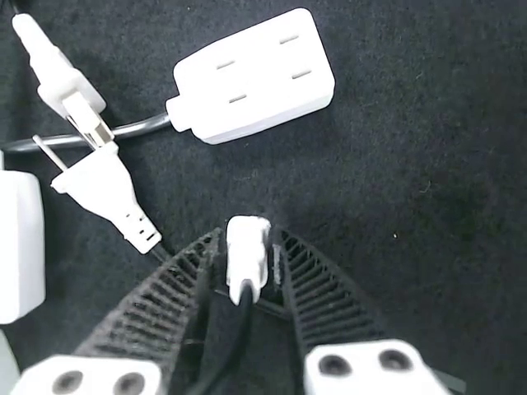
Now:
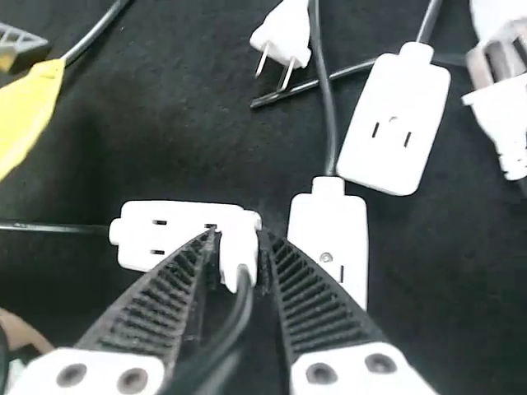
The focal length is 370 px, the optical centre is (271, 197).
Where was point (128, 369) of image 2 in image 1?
on the gripper
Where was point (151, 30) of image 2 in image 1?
out of view
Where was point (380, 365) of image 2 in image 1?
on the gripper
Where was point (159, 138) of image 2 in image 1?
out of view
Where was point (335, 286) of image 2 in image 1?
on the gripper
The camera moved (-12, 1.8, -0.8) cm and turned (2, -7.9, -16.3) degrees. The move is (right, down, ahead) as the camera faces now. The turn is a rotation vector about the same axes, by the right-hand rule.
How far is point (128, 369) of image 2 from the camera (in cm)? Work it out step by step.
In image 1: it moves with the camera, so can't triangulate
Depth by eye ≈ 7.5 cm
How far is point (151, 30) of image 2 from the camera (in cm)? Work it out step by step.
In image 1: out of view, so can't triangulate
Depth by eye ≈ 19.1 cm
